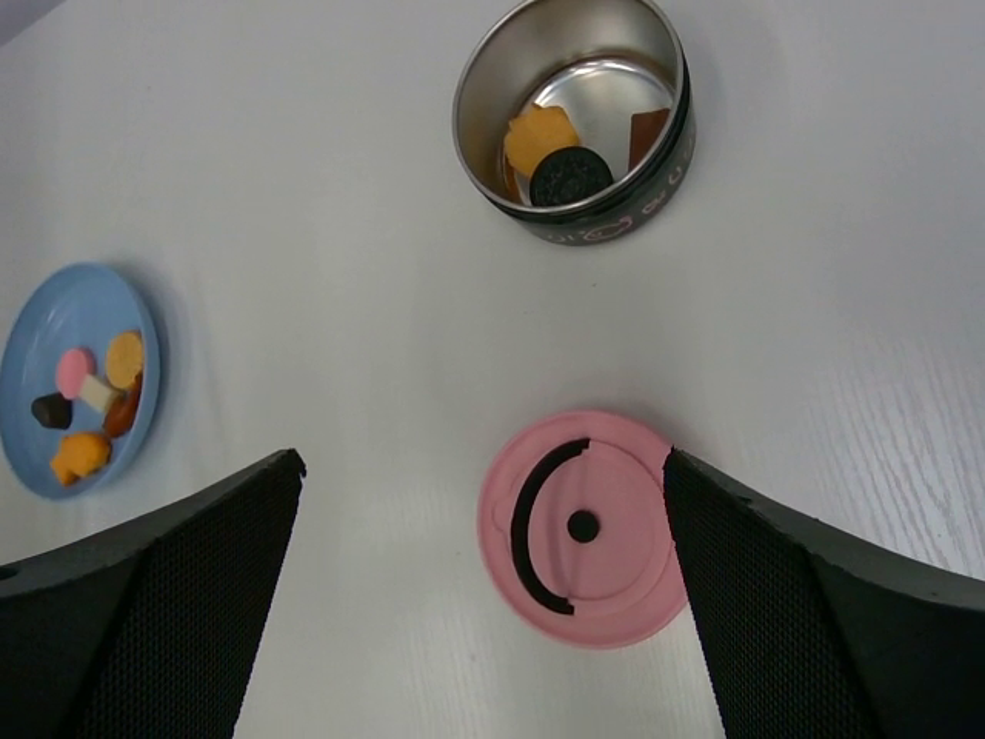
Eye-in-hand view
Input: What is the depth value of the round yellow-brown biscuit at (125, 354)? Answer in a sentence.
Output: Measured from the camera, the round yellow-brown biscuit at (125, 354) is 48.5 centimeters away.
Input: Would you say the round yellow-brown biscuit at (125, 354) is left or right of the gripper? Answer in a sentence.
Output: The lateral correction needed for the round yellow-brown biscuit at (125, 354) is to the left.
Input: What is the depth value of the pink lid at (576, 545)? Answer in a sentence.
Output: The pink lid at (576, 545) is at a depth of 31.5 centimeters.
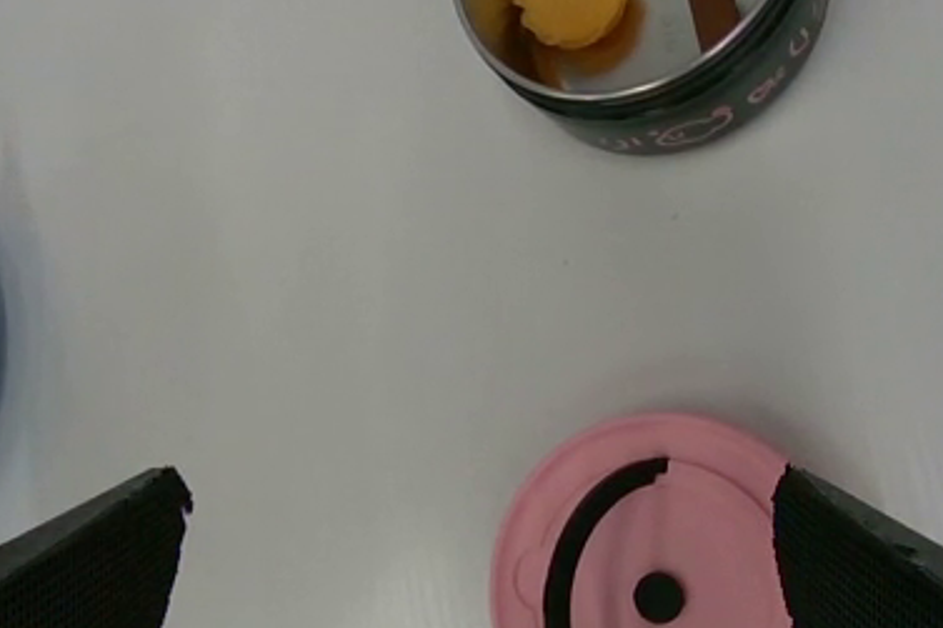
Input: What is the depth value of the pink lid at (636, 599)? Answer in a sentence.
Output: Measured from the camera, the pink lid at (636, 599) is 32.3 centimeters away.
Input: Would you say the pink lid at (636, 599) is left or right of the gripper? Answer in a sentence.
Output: The lateral correction needed for the pink lid at (636, 599) is to the right.
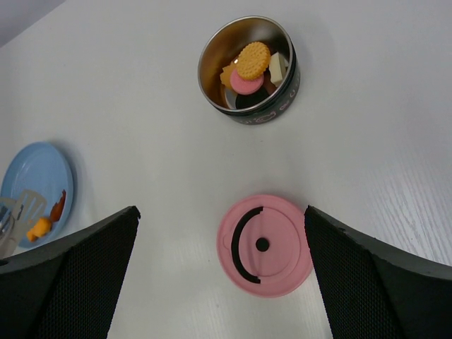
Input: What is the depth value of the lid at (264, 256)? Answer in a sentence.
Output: Measured from the camera, the lid at (264, 256) is 33.1 centimeters away.
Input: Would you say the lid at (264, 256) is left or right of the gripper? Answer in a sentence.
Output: The lateral correction needed for the lid at (264, 256) is to the right.
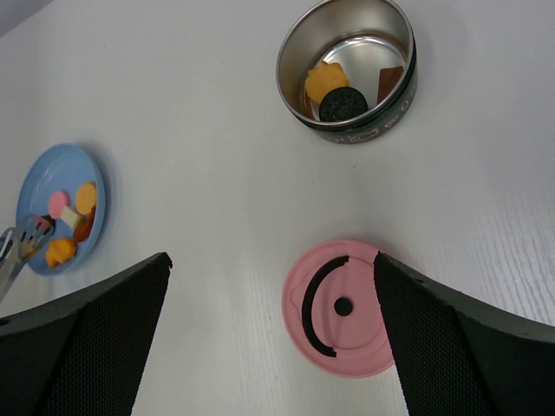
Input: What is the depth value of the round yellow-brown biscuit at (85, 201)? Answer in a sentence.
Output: Measured from the camera, the round yellow-brown biscuit at (85, 201) is 48.6 centimeters away.
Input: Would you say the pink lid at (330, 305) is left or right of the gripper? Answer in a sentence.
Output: The lateral correction needed for the pink lid at (330, 305) is to the right.
